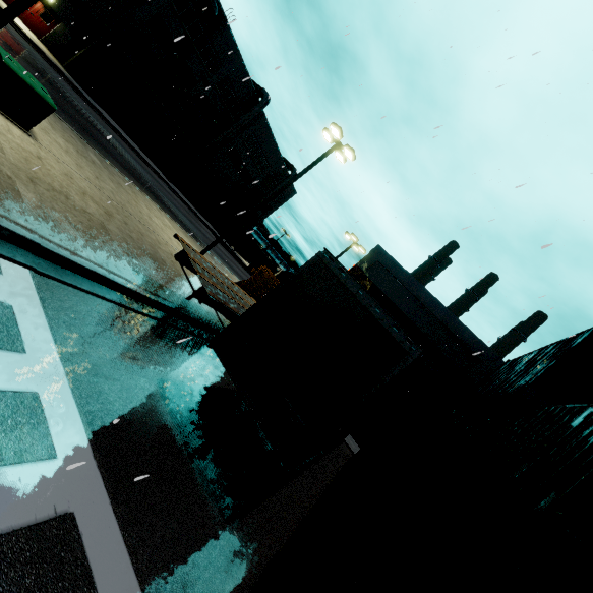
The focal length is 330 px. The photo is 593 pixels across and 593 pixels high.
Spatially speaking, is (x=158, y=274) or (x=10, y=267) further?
(x=158, y=274)

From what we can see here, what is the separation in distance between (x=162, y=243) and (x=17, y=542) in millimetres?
11727

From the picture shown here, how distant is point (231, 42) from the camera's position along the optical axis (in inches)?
1302

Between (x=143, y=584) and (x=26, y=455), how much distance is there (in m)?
1.74

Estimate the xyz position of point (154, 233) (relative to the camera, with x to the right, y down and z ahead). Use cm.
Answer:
(-584, -259, 1318)

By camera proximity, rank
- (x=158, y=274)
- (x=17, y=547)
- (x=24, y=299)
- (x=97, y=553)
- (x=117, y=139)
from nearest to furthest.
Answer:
(x=17, y=547) < (x=97, y=553) < (x=24, y=299) < (x=158, y=274) < (x=117, y=139)

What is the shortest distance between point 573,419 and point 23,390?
288 inches

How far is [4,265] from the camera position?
4.74 metres

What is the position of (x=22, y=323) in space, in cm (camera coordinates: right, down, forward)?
(-362, 35, 430)

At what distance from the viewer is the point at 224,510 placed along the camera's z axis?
210 inches

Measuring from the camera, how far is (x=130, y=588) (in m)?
3.23

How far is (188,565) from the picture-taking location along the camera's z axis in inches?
158

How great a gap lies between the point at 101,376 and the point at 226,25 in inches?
1528

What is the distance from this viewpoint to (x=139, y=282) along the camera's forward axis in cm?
815

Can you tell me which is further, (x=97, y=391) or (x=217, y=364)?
(x=217, y=364)

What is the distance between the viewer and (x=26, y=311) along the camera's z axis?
451cm

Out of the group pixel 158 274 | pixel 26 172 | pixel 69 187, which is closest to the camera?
pixel 26 172

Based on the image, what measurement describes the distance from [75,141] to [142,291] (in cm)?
888

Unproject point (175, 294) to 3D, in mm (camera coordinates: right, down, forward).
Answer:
(-3746, -81, 9989)

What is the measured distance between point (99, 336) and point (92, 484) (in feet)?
8.85

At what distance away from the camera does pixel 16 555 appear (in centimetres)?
263

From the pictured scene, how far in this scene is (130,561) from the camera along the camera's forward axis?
340cm

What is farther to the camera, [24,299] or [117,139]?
[117,139]
